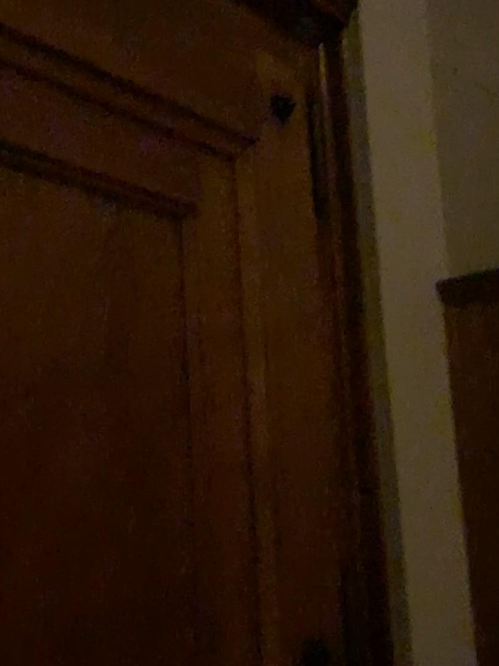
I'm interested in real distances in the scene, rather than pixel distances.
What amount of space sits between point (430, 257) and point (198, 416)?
85cm

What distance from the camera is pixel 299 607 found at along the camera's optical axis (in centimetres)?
179

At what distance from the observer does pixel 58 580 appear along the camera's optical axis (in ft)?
4.58

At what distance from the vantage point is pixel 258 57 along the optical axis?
200 centimetres

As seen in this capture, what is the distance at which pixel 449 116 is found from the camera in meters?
2.40

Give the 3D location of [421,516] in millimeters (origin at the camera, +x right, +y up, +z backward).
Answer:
(373, -397, -2075)

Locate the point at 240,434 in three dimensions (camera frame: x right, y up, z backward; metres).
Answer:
(-0.02, -0.18, -1.75)

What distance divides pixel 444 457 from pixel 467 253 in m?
0.51

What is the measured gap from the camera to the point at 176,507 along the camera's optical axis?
1.61 meters

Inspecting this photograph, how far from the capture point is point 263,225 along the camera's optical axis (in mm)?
1897

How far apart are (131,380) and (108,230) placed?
25cm

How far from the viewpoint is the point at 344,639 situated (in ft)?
6.24

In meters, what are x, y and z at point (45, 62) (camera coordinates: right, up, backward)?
(-0.31, 0.41, -1.51)

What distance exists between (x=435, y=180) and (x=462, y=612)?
3.37ft

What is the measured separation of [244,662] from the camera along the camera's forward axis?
1.66 m

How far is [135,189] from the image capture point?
1646 millimetres
